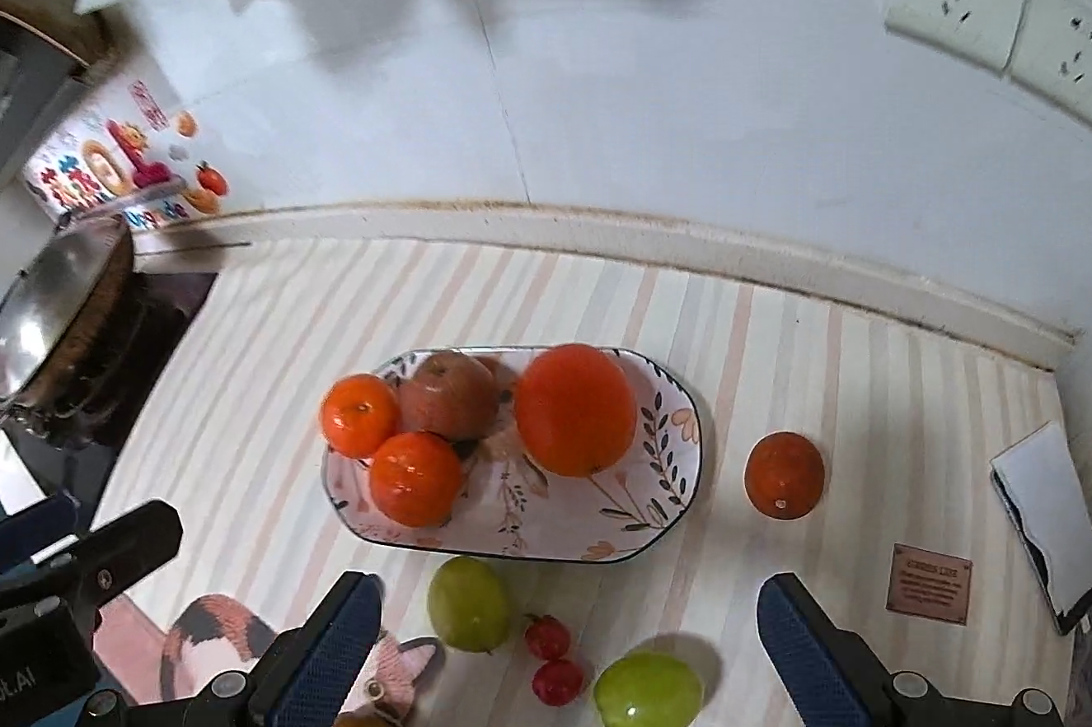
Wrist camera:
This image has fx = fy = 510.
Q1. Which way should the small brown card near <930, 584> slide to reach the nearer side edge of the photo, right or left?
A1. right

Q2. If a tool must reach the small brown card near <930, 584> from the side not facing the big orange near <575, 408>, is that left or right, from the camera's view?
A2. right

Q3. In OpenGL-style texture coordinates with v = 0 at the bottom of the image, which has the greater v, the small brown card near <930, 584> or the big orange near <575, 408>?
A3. the big orange

